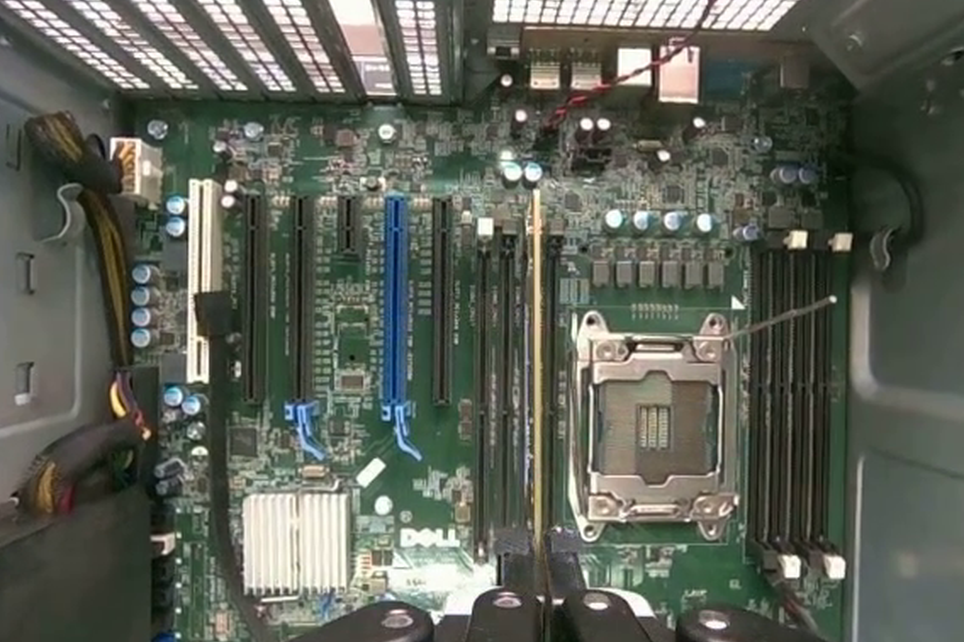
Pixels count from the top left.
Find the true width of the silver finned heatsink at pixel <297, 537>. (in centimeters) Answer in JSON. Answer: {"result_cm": 5}
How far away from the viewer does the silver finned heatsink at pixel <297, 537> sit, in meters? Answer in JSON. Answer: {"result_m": 0.29}
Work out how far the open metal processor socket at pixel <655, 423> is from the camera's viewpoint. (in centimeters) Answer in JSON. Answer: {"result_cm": 30}
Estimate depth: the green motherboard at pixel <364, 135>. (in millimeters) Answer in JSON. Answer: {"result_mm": 297}
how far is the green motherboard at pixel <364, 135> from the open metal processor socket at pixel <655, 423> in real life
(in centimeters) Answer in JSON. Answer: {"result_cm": 18}
